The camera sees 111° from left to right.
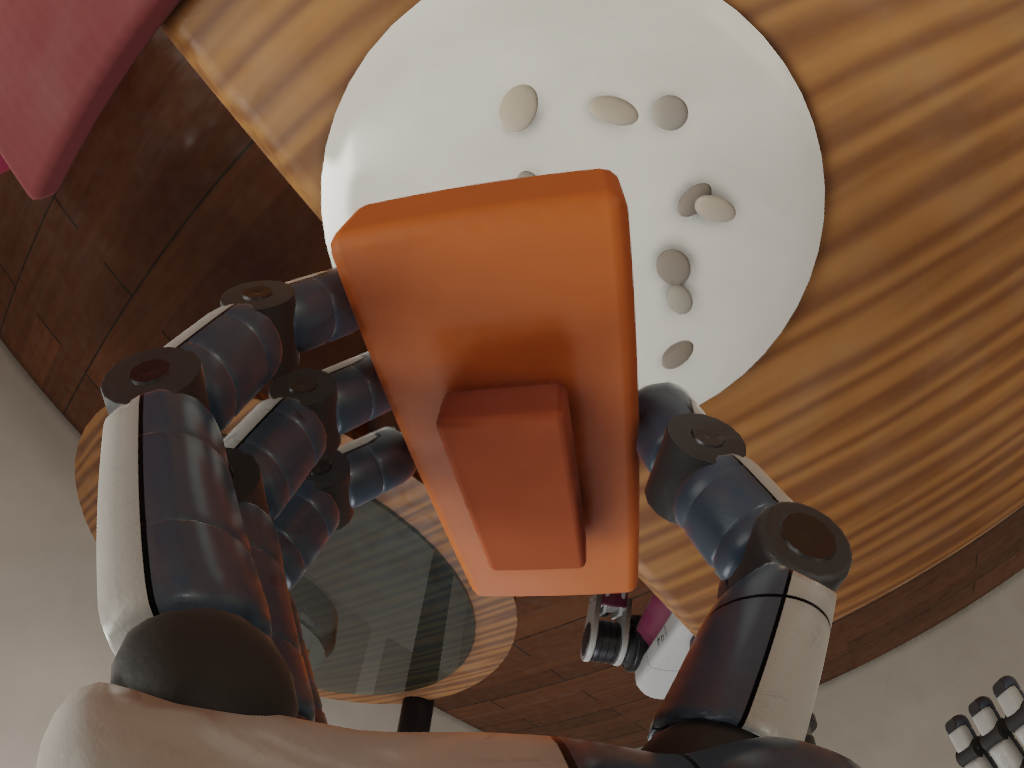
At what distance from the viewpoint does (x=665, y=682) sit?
2.966 ft

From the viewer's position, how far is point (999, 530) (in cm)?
146.6

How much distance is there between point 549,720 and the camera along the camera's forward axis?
2192 mm

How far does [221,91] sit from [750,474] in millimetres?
292

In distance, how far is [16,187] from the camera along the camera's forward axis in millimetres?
956

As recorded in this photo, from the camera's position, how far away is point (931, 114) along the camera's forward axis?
0.198m

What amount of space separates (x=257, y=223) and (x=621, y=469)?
114.0cm

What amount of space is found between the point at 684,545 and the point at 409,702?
37.13 inches

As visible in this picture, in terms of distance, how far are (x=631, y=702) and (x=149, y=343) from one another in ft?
7.735

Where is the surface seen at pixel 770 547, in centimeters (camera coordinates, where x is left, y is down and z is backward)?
(-4.6, 2.9, -8.3)

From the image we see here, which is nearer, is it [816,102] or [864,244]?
[816,102]

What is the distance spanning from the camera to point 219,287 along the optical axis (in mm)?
1115

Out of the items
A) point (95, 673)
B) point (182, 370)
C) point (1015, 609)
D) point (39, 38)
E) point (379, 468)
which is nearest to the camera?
point (182, 370)

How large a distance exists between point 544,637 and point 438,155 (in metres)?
1.859

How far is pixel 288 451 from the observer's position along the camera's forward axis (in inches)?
3.83

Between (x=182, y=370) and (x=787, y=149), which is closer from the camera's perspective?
(x=182, y=370)

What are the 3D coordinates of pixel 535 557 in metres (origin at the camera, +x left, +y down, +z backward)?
(-0.006, 0.048, -0.139)

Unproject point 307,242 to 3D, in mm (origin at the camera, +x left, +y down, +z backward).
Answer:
(442, -306, -1054)

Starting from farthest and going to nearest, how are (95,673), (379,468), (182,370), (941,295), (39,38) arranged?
(95,673)
(941,295)
(39,38)
(379,468)
(182,370)

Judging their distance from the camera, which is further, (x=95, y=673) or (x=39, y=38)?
(x=95, y=673)

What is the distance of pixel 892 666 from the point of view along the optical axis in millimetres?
1842

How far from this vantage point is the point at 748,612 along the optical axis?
0.236 ft

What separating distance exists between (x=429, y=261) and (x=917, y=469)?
410 mm
